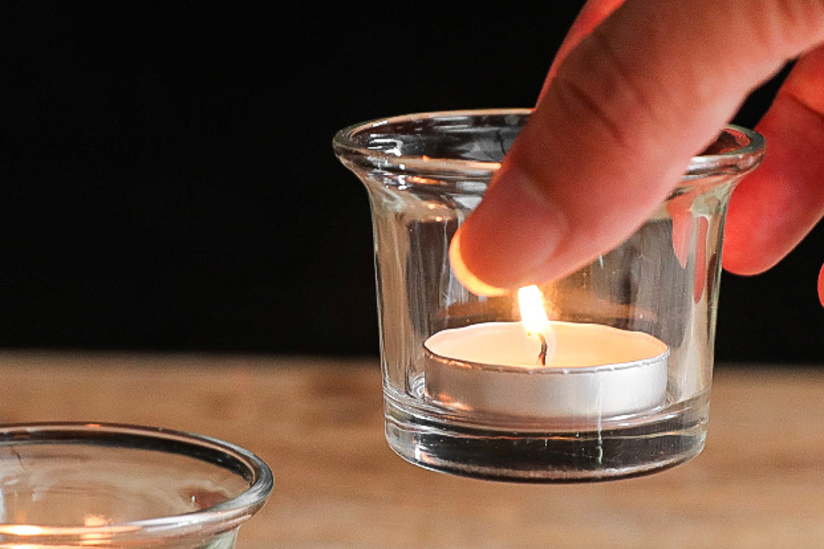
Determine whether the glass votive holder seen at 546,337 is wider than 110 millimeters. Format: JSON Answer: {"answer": false}
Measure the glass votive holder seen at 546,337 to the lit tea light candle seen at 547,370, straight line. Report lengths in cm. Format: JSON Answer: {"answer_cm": 1.5}
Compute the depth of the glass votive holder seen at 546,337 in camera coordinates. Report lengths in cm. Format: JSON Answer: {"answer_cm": 37.6}
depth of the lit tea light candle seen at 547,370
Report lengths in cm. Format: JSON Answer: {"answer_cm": 36.2}
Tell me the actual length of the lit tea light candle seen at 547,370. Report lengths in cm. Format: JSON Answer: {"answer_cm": 3.7}
